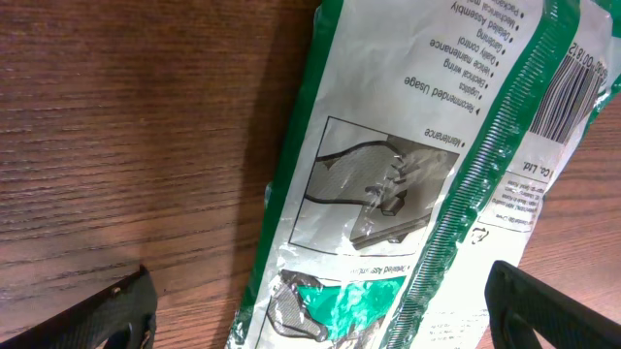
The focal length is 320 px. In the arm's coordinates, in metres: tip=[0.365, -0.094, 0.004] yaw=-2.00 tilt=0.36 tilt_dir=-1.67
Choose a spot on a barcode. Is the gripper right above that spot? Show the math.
Barcode: at (568, 102)
Going straight down, the gripper lands at: (304, 279)
Gap right in the picture ≈ 0.101 m
Gap up in the picture ≈ 0.052 m
Picture right, in the arm's axes = (cos(yaw), sin(yaw)) = (cos(-2.00), sin(-2.00)) = (-0.416, -0.909)
Picture up, in the arm's axes = (-sin(yaw), cos(yaw)) = (0.909, -0.416)
Move = gap right * picture right + gap up * picture up = 0.101 * (-0.416, -0.909) + 0.052 * (0.909, -0.416) = (0.005, -0.113) m
New position = tip + move = (0.365, -0.094) + (0.005, -0.113) = (0.370, -0.207) m
Length of the move = sqrt(0.005^2 + (-0.113)^2) = 0.113 m
Lined up (within 0.02 m)? 0.113 >= 0.02, so no
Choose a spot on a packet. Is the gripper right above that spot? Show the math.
Packet: at (458, 90)
Going straight down, the gripper lands at: (304, 279)
Gap right in the picture ≈ 0.048 m
Gap up in the picture ≈ 0.056 m
Picture right, in the arm's axes = (cos(yaw), sin(yaw)) = (cos(-2.00), sin(-2.00)) = (-0.416, -0.909)
Picture up, in the arm's axes = (-sin(yaw), cos(yaw)) = (0.909, -0.416)
Move = gap right * picture right + gap up * picture up = 0.048 * (-0.416, -0.909) + 0.056 * (0.909, -0.416) = (0.031, -0.067) m
New position = tip + move = (0.365, -0.094) + (0.031, -0.067) = (0.396, -0.161) m
Length of the move = sqrt(0.031^2 + (-0.067)^2) = 0.074 m
Lined up (within 0.02 m)? 0.074 >= 0.02, so no
